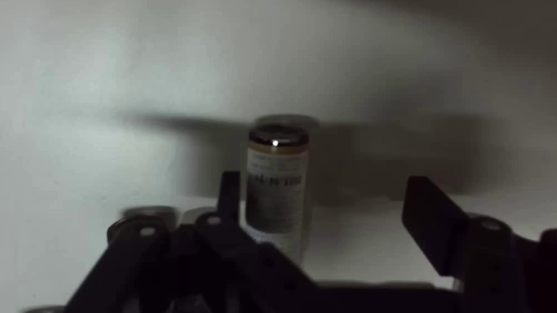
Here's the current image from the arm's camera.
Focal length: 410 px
Given 6 cm, is the bottle located at column 276, row 191 nearer the camera than that? (yes/no)
No
Estimate the distance from the camera to the spot at pixel column 529, row 145. In cm, please. Digits only.
18.4
Where along the depth axis is the spot at pixel column 187, row 55, counting from the camera, in cm? Digits only.
15.8
How much is the distance from the bottle located at column 276, row 191 to the spot at pixel column 110, row 103, in cm? Digits only.
7.6
How far into the scene is the spot at pixel column 13, row 281, counting from the camera, in cm? Digits only.
17.9
Estimate the real-world distance between the spot at pixel column 13, row 281 and the spot at pixel column 4, row 56. In cm, please. Digits only.
10.2
Estimate the distance from the camera to the spot at pixel column 4, row 56. In cm, please. Digits only.
15.1
distance camera the spot at pixel column 376, row 10
In cm, please. Digits only.
16.0
